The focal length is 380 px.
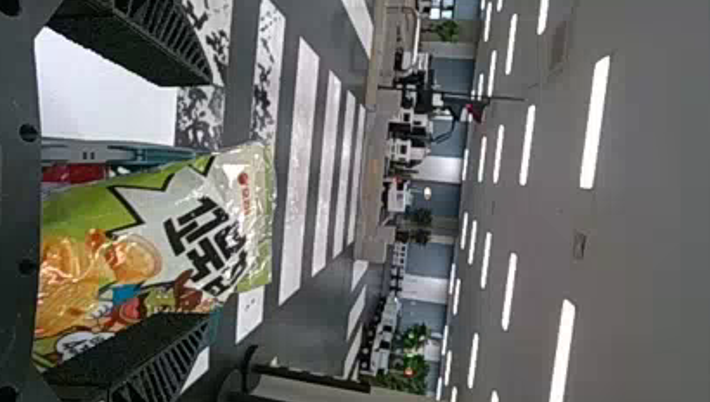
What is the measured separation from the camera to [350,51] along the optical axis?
475.7 cm

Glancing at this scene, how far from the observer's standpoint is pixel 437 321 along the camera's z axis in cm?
1371.6

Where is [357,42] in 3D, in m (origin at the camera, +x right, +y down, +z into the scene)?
(0.035, -2.153, 5.075)

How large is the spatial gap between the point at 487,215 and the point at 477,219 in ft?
4.55

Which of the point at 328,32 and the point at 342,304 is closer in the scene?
the point at 328,32

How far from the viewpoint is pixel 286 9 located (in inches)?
105.74

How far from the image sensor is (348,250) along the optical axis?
20.268ft

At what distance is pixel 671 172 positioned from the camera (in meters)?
2.46

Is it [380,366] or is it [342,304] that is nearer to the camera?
[342,304]

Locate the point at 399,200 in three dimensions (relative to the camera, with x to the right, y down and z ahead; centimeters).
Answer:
(107.5, -2.1, 918.6)

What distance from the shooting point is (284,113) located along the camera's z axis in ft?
9.40

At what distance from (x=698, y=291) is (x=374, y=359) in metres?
7.85

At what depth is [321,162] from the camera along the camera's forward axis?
4003 millimetres

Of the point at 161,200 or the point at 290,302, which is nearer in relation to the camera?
the point at 161,200

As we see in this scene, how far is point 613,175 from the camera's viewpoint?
3.20 m

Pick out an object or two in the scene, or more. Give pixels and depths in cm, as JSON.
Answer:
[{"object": "bag", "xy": [161, 227], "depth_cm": 27.7}]

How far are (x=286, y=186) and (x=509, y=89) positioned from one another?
6.31 metres

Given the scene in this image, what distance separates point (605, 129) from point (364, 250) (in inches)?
167.36
